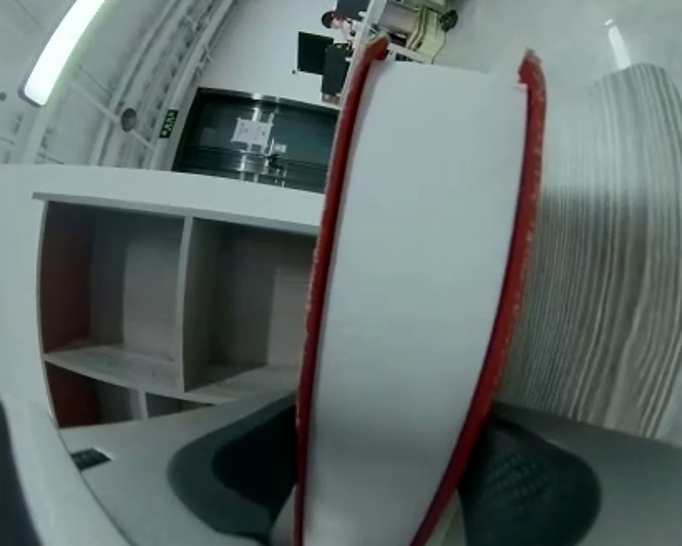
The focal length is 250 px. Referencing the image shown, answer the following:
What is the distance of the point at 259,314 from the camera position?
17.56 inches

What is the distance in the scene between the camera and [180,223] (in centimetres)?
41.3

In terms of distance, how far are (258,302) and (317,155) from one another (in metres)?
2.887

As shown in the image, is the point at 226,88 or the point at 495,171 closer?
the point at 495,171

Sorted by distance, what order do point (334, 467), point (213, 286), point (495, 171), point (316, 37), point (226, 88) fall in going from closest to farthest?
point (495, 171), point (334, 467), point (213, 286), point (316, 37), point (226, 88)

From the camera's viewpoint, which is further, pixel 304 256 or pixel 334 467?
pixel 304 256

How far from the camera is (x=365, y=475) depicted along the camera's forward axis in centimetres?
6.8

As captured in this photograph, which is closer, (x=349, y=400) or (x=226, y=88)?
(x=349, y=400)

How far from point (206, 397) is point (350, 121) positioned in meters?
0.393

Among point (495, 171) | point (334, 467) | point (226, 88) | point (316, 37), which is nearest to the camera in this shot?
point (495, 171)

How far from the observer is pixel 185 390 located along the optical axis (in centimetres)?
32.8

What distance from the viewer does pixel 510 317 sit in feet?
0.157

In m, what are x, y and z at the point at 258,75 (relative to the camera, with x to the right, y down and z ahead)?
(-1.166, -2.501, 2.701)

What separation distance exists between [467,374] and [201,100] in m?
3.967

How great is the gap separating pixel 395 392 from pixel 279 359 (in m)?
0.435

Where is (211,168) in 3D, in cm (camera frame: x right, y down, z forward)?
(-161.6, -124.8, 283.8)

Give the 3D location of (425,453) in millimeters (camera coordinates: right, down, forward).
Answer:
(23, 53, 61)

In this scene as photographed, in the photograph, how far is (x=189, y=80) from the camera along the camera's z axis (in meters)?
2.489

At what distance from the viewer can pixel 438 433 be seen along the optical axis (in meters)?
0.058

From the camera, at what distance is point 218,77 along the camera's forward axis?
8.730ft

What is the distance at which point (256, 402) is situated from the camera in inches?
2.89

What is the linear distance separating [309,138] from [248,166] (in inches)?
32.25
